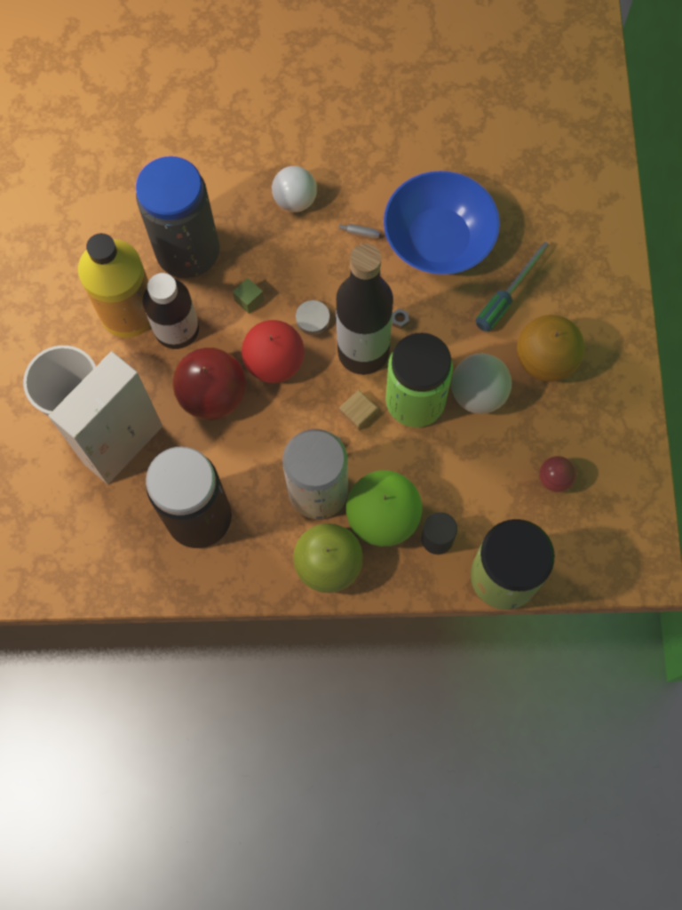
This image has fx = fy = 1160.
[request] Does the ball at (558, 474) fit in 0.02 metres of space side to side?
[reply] no
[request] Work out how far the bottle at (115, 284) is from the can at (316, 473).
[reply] approximately 0.30 metres
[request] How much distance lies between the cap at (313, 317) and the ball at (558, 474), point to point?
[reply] approximately 0.33 metres
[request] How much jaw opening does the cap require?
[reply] approximately 0.04 metres
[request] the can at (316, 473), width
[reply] approximately 0.06 metres
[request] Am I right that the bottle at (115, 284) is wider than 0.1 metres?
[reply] no
